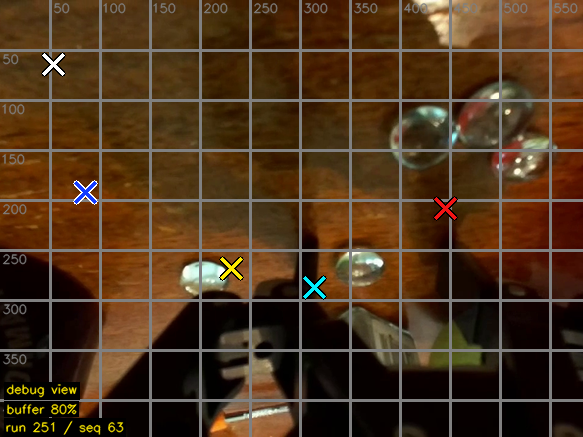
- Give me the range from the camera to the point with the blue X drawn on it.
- 5.6 inches
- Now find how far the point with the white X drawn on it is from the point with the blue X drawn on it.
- 1.7 inches
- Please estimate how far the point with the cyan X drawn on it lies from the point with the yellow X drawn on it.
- 2.0 inches
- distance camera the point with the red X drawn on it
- 6.1 inches
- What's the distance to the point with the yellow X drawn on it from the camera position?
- 6.8 inches
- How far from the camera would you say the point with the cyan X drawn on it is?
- 5.2 inches
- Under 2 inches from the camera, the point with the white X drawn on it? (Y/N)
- N
